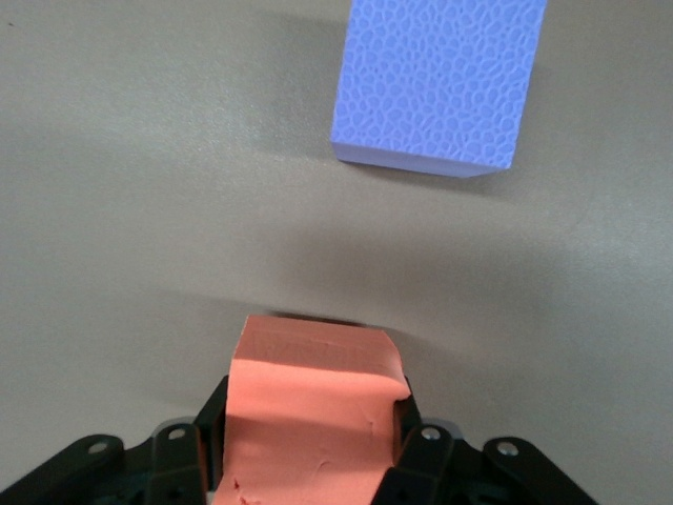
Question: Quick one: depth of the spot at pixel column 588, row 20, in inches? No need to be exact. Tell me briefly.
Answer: Somewhere near 7 in.

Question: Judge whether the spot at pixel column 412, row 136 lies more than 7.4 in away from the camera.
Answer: No

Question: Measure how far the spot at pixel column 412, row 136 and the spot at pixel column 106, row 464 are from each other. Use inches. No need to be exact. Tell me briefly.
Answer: Best guess: 5 in.

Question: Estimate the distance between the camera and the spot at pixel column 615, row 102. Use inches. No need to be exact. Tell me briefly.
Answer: Estimated at 7 in.

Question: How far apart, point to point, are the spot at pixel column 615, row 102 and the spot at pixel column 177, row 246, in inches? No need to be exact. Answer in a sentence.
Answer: It comes to 8 in.

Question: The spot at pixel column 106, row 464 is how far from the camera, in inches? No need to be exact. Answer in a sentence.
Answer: The spot at pixel column 106, row 464 sits about 4 in away.

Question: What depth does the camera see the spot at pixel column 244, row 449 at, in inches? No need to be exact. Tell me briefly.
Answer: About 6 in from the camera.

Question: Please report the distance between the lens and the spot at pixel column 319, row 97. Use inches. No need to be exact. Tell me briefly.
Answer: Roughly 7 in.

